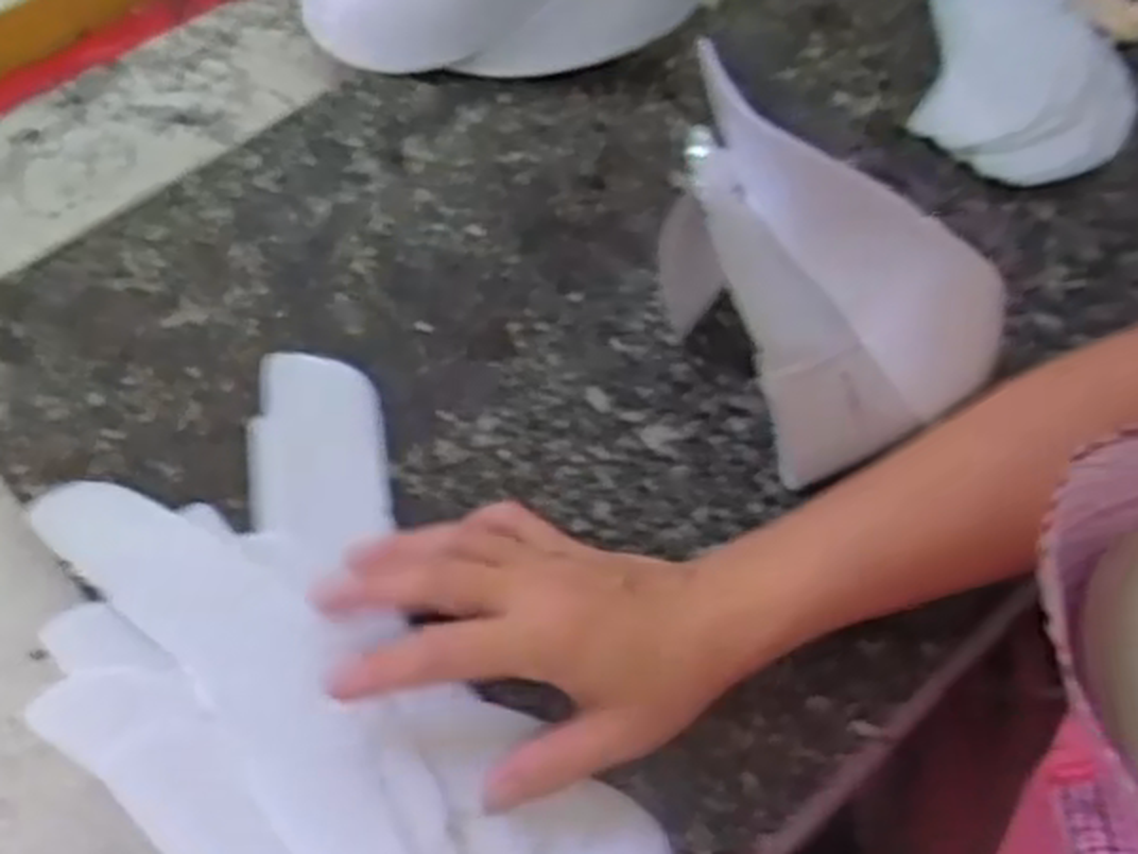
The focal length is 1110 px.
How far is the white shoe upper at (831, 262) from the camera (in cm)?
45.0
